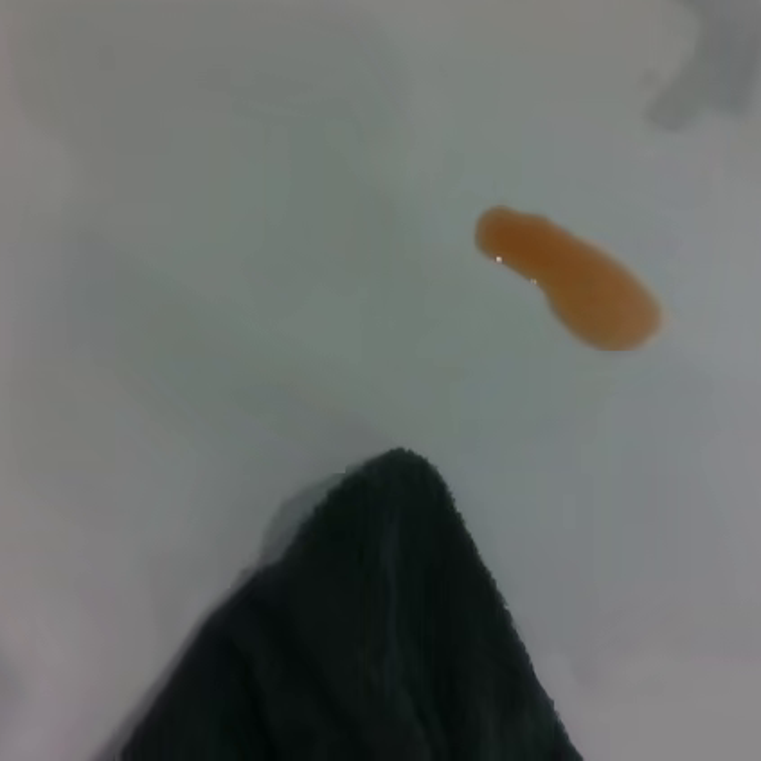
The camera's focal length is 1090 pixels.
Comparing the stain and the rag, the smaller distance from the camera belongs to the rag.
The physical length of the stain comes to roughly 0.057 m.
